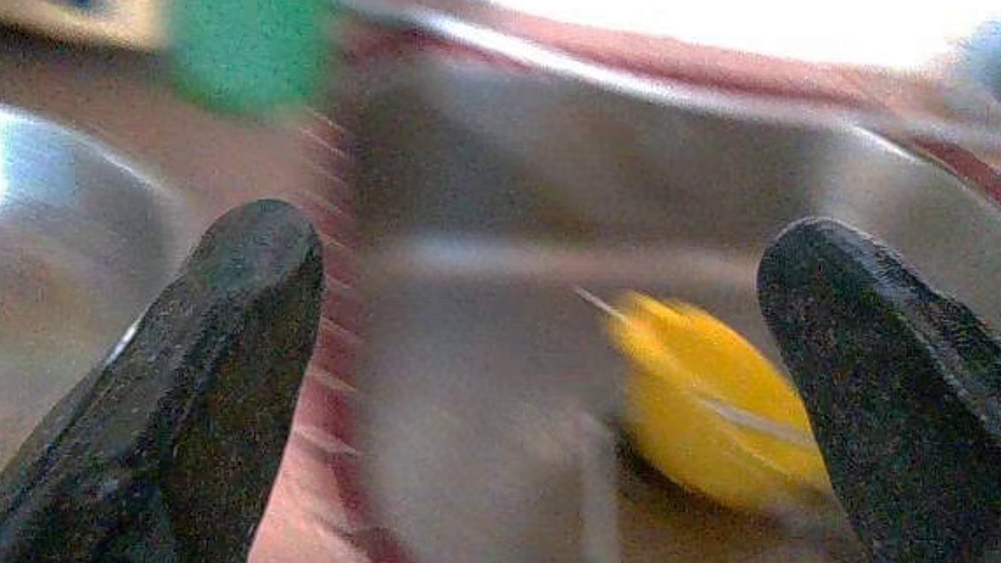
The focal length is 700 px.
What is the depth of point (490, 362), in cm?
39.6
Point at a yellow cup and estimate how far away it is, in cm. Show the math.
Pixel: (704, 397)
Opposite edges: (685, 305), (744, 512)
Span in pixels = sqrt((744 - 685)^2 + (512 - 305)^2) = 215 px
Real span: about 10.6 cm
Depth = focal length * real span / span in pixels = 700 * 10.6 / 215 = 34.5 cm
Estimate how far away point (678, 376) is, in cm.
34.2
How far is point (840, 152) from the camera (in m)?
0.47
